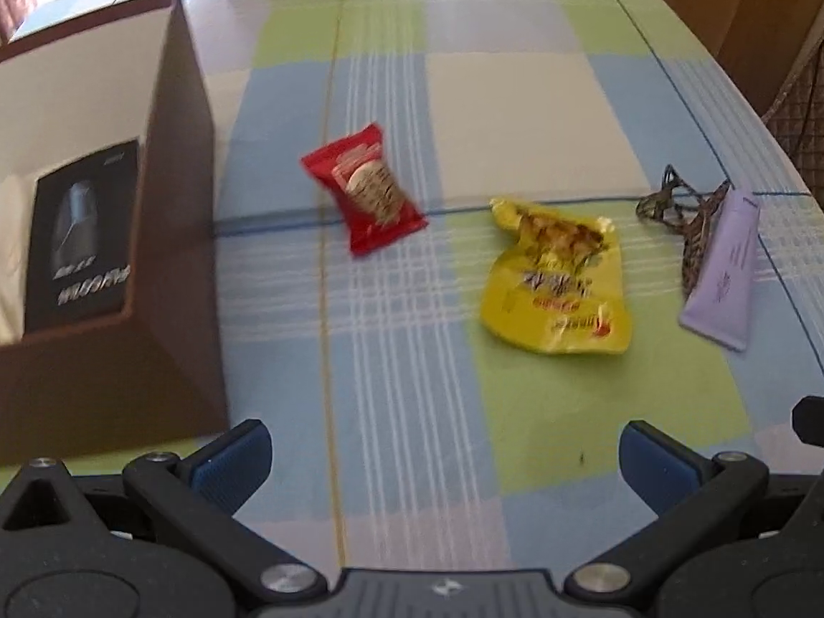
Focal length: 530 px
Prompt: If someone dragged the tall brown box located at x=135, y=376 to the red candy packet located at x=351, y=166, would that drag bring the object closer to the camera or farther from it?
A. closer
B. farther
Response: B

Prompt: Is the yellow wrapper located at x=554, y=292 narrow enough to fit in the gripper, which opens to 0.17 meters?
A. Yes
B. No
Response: A

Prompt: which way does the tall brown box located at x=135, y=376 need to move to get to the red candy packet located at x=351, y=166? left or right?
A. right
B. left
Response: A

